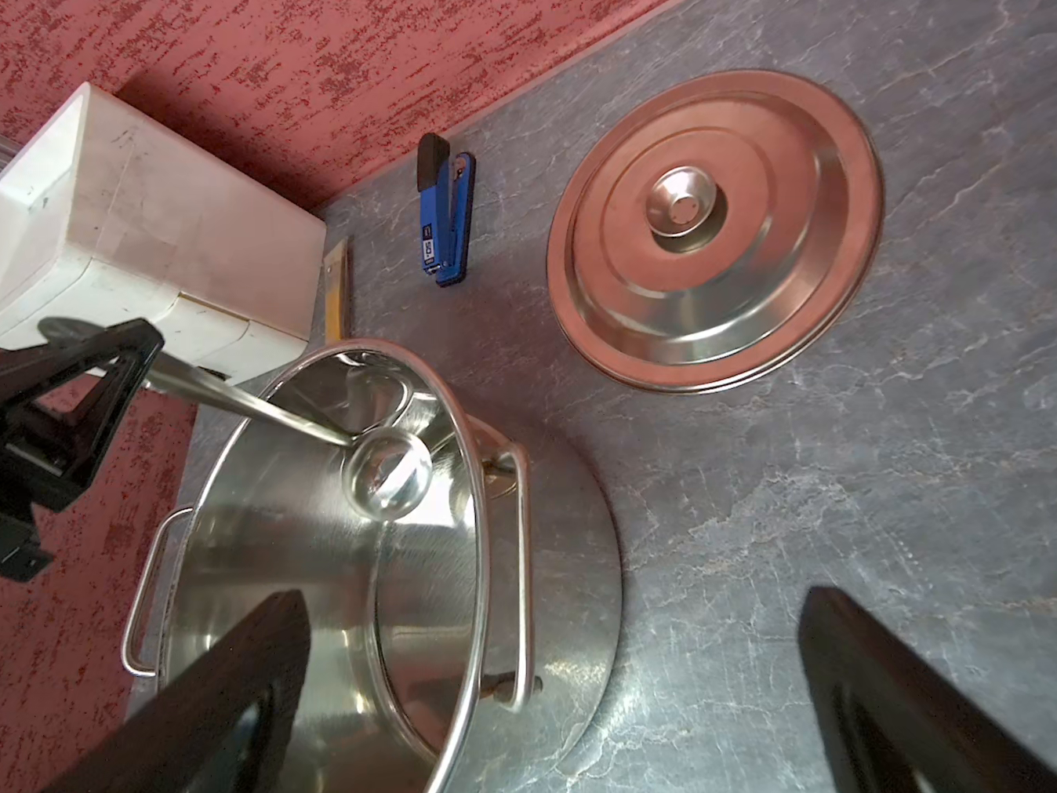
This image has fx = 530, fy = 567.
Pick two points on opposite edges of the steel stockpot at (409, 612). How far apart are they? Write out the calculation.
Actual span ≈ 29.0 cm
Edge pixels: (219, 463), (574, 742)
Span in the image = √((574 − 219)² + (742 − 463)²) = 452 px
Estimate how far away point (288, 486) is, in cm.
40.7
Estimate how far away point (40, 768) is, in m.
0.59
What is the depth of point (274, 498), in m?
0.40
